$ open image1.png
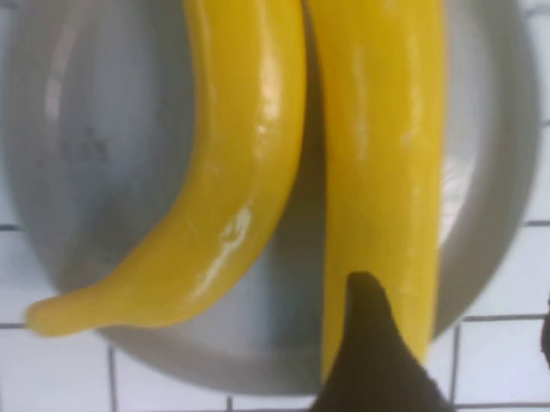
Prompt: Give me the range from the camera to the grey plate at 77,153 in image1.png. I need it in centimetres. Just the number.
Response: 20.1

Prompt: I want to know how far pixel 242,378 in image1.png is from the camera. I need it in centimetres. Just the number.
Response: 21.2

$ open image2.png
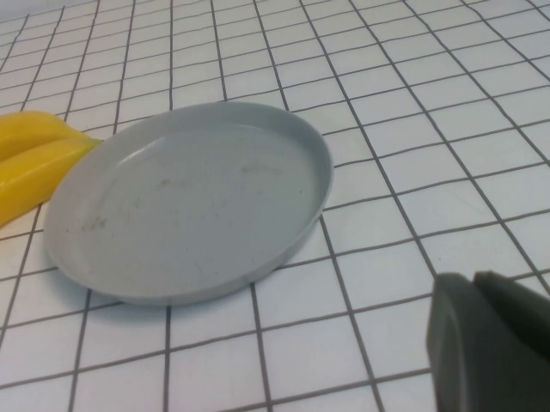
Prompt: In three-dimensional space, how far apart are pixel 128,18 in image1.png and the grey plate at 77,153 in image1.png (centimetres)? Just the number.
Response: 5.4

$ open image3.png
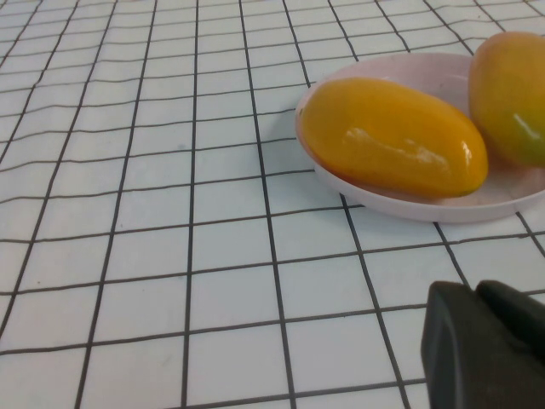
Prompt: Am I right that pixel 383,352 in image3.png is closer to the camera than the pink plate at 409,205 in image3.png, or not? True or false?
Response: True.

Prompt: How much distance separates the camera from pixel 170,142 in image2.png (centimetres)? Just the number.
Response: 41.2

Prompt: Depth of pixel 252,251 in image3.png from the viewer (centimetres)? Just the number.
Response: 29.4

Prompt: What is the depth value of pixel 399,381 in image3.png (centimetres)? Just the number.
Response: 22.9

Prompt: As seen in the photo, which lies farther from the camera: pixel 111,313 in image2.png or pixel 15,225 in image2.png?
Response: pixel 15,225 in image2.png

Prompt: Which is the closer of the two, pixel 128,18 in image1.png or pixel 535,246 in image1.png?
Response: pixel 128,18 in image1.png

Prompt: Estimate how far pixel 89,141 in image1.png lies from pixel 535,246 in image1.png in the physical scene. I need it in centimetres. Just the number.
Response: 18.7

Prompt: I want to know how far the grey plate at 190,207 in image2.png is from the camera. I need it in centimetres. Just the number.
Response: 35.3

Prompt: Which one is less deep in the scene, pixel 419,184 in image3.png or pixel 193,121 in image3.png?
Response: pixel 419,184 in image3.png

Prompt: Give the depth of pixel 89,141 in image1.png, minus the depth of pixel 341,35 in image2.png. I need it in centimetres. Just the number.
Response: -31.1

